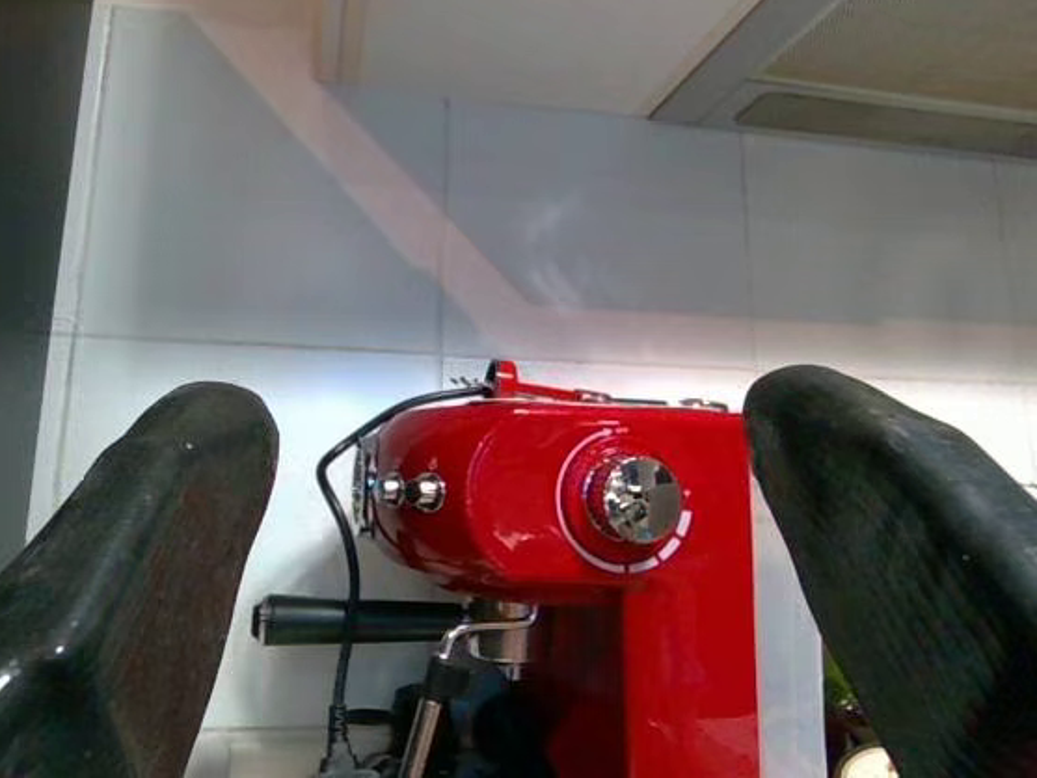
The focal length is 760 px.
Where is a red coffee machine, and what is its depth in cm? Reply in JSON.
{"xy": [587, 516], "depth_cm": 38.8}
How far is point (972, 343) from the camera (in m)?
0.78
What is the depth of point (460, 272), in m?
0.67
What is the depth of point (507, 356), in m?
0.66
